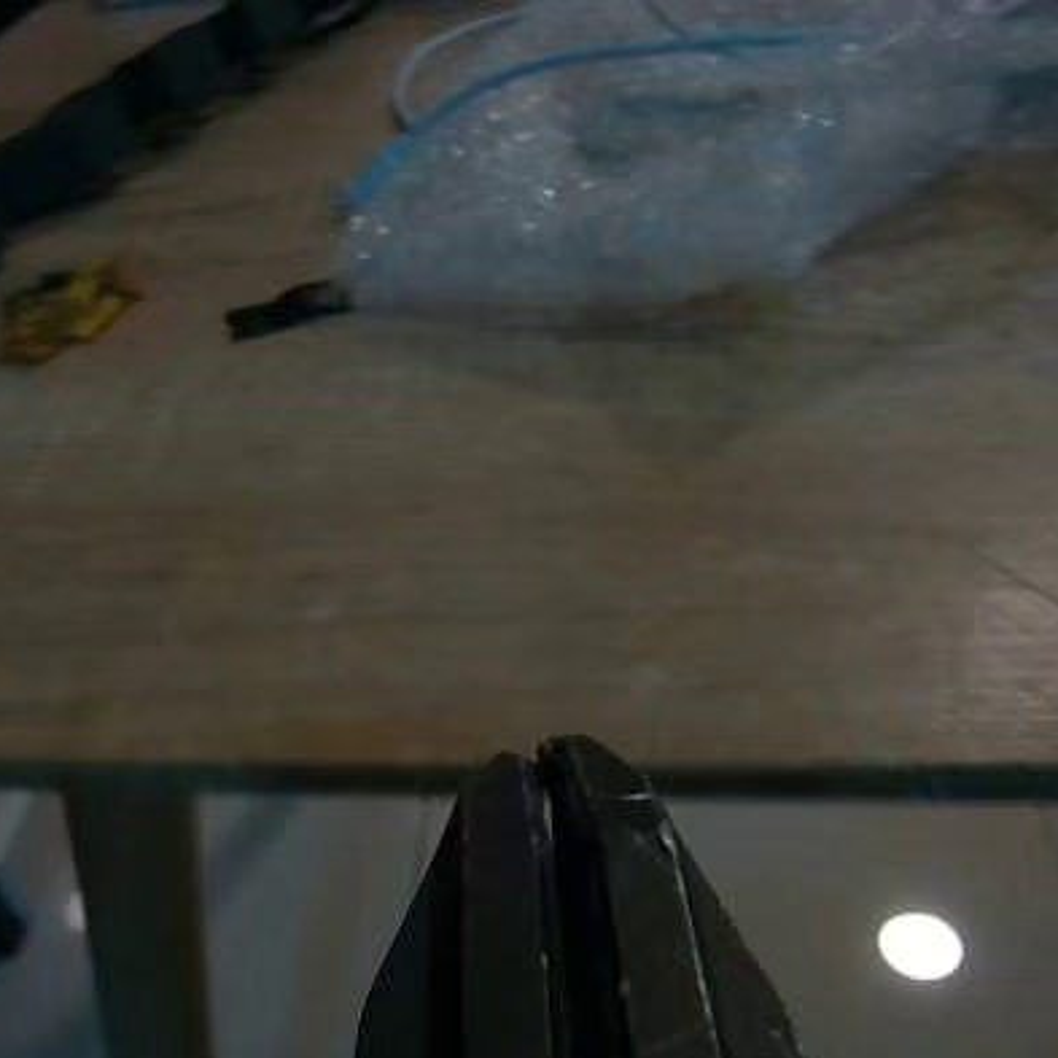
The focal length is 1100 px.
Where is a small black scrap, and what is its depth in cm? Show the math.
Pixel: (316, 297)
Edge pixels: (230, 325), (346, 291)
Span in the image = sqrt((346 - 230)**2 + (325 - 291)**2) = 121 px
Real span ~ 3.2 cm
Depth = focal length * real span / span in the image = 1100 * 3.2 / 121 = 29.1 cm
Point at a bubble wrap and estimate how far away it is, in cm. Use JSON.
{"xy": [668, 176], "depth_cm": 26.5}
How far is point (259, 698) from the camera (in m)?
0.186
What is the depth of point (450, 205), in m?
0.277
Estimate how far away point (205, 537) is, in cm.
22.0
